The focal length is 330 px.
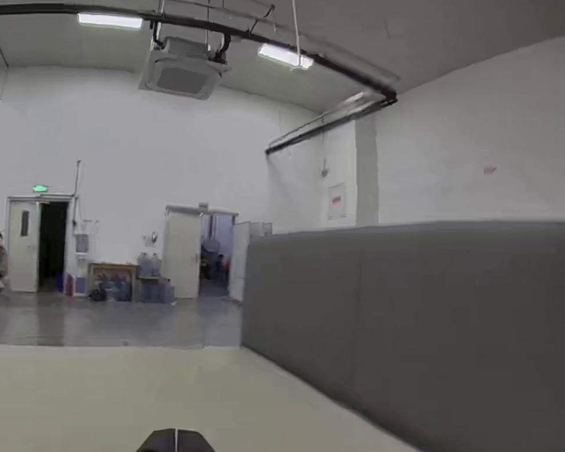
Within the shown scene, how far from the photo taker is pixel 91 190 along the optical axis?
247.82 inches

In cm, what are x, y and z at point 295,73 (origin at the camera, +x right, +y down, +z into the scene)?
(49.2, -361.2, 763.7)

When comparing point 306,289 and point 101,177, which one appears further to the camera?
point 101,177

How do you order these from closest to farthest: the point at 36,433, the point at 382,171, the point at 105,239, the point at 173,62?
the point at 36,433 < the point at 173,62 < the point at 105,239 < the point at 382,171

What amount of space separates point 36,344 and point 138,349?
2.19m

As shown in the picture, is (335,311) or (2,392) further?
(335,311)

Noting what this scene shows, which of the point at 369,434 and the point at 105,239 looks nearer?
the point at 369,434

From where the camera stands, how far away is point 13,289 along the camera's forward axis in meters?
5.16

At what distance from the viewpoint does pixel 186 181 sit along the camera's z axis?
747.1 cm

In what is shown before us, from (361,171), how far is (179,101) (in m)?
4.71

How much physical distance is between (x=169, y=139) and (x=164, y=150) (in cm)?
31.3

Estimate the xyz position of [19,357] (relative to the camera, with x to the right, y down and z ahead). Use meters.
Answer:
(-0.873, 0.422, 0.802)

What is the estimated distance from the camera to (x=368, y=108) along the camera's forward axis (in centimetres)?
573.8

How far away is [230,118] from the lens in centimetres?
822.5

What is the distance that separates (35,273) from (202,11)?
610.5cm

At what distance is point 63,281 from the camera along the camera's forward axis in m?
5.77

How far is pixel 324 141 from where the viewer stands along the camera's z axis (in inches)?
379.49

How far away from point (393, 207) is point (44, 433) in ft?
27.66

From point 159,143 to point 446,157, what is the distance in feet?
20.91

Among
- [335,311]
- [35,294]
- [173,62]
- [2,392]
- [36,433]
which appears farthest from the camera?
[35,294]

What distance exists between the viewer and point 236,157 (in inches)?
322.89

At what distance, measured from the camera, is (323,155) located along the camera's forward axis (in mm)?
9651

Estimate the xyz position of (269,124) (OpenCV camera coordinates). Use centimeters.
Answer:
(-23.6, -271.6, 881.0)
